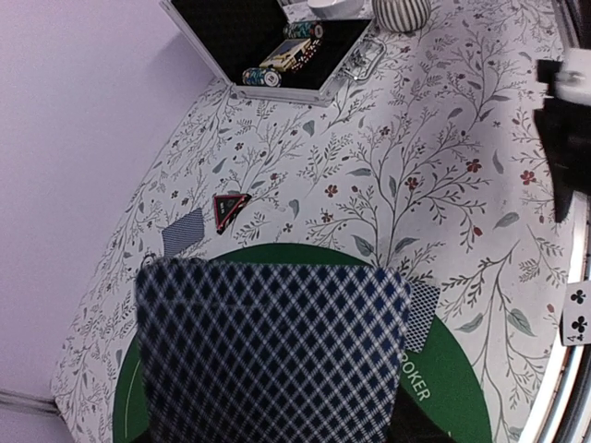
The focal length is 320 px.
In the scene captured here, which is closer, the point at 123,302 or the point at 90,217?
the point at 123,302

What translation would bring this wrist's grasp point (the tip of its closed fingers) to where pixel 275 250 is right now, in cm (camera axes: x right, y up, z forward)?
(-2.1, 1.3, 27.5)

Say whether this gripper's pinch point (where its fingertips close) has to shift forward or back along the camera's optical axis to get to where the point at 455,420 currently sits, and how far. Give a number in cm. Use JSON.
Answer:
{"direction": "forward", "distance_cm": 10.7}

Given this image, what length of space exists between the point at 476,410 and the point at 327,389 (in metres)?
0.234

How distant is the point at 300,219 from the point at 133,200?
0.397 m

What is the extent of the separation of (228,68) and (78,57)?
0.290 meters

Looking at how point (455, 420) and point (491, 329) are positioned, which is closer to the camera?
point (455, 420)

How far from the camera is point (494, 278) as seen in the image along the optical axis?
9.56 inches

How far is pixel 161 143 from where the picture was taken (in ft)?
2.043

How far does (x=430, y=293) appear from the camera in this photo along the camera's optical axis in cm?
26.0

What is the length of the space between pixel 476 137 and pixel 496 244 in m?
0.132

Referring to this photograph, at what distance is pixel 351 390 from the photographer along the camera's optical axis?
0.060 metres

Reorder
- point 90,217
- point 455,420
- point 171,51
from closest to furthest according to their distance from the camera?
point 455,420 → point 90,217 → point 171,51

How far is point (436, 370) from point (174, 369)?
25.1cm

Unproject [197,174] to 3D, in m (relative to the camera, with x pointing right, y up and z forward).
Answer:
(-0.163, 0.073, 0.517)

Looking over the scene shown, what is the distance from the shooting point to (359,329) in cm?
6.1

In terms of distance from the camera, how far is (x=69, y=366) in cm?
46.0

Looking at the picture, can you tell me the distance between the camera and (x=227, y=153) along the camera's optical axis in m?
0.504

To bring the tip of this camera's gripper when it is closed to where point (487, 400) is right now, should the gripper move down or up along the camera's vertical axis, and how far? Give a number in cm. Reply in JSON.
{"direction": "down", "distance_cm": 10.1}

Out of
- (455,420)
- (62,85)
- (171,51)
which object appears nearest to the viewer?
(455,420)

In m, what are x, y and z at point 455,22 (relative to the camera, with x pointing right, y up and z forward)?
(0.277, 0.332, 0.416)

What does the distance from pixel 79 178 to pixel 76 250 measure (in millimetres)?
141

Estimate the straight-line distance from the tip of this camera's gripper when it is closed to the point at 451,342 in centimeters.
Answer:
20.6

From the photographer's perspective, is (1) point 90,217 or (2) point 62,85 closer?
(2) point 62,85

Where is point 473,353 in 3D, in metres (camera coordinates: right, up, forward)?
(0.155, -0.117, 0.223)

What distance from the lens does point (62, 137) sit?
45.1cm

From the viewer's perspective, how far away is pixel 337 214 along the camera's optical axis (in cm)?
35.4
